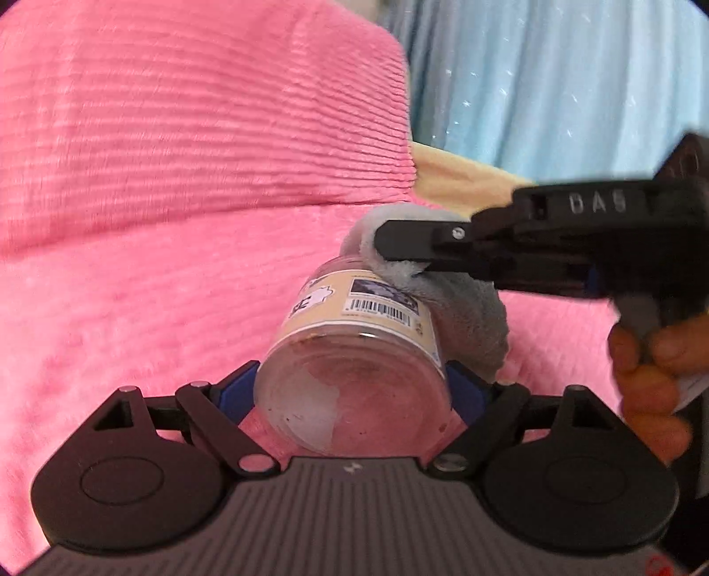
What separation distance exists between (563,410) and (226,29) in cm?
49.8

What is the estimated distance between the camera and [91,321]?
0.588ft

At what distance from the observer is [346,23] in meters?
0.504

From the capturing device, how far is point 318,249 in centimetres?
37.4

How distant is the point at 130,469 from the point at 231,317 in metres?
0.185

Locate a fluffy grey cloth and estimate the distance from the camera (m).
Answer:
[461, 305], 0.160 m

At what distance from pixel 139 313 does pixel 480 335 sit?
22.8 centimetres

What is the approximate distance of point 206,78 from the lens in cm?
31.6

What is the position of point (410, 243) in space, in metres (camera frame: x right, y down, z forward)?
(0.024, -0.021, 0.144)

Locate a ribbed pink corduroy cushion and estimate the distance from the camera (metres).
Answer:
[199,124], 0.334 metres

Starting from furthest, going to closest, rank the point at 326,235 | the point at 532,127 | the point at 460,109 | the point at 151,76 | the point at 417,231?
the point at 460,109
the point at 532,127
the point at 326,235
the point at 151,76
the point at 417,231

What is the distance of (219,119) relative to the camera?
354mm

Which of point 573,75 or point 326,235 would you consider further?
point 573,75

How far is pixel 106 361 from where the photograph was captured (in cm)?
15.6

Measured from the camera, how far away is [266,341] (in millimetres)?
214

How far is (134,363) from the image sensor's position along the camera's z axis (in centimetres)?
16.3

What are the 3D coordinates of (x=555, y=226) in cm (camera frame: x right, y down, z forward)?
(6.4, -2.1, 9.2)

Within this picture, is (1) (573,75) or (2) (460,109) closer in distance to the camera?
(1) (573,75)

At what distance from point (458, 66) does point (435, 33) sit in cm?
11.6

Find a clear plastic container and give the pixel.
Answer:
(354, 377)
